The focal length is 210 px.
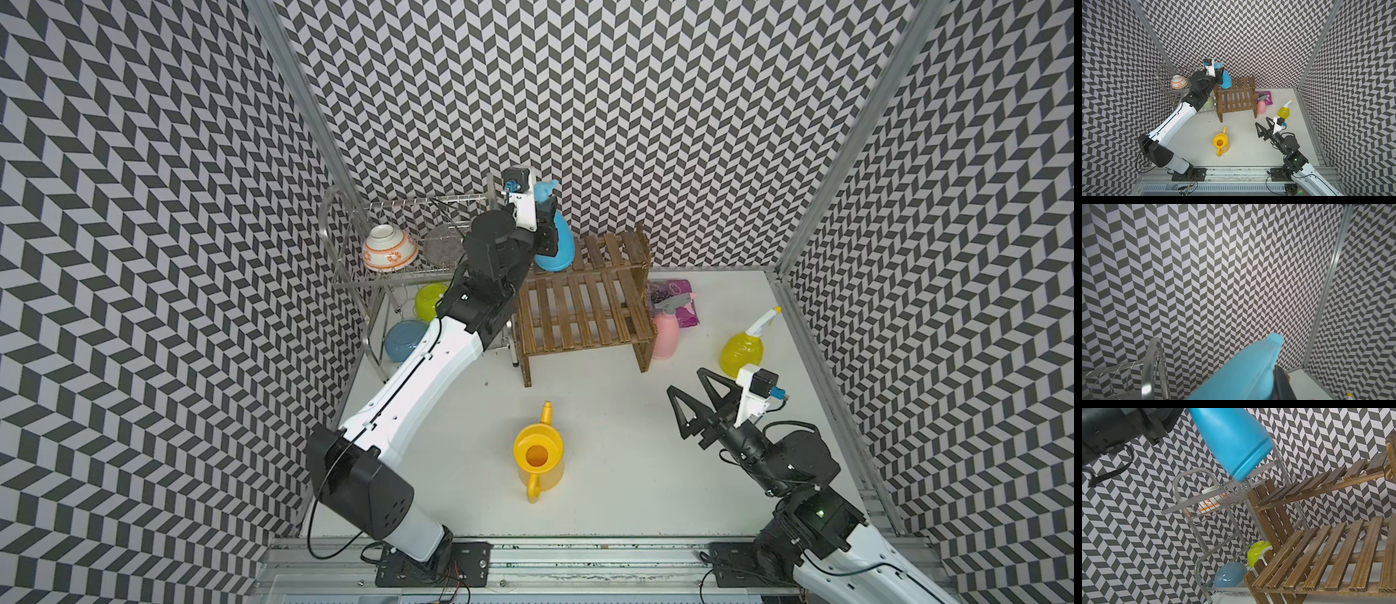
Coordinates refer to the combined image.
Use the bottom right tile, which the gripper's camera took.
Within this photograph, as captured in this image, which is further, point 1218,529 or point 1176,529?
point 1218,529

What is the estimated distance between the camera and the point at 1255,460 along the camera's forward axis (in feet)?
0.901

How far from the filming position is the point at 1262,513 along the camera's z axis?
1.658 feet

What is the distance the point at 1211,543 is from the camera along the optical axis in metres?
0.880

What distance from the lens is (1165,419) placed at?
0.966ft

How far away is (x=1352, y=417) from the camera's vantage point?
50.0 cm

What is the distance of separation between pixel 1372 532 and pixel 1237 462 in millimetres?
277

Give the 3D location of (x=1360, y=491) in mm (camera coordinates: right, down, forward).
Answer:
(360, -42, 550)

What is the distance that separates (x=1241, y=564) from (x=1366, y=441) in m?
0.528

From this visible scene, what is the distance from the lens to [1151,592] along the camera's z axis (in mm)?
739

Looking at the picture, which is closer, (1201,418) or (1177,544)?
(1201,418)

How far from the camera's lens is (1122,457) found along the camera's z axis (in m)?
0.753

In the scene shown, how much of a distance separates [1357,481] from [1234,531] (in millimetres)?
691

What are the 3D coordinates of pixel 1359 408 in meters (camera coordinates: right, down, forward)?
(0.303, -0.230, 0.480)

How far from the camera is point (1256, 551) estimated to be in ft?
2.381

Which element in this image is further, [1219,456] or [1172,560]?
[1172,560]

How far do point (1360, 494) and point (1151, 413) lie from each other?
1.786 ft

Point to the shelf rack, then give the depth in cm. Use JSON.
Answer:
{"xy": [1335, 563], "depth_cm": 32.9}
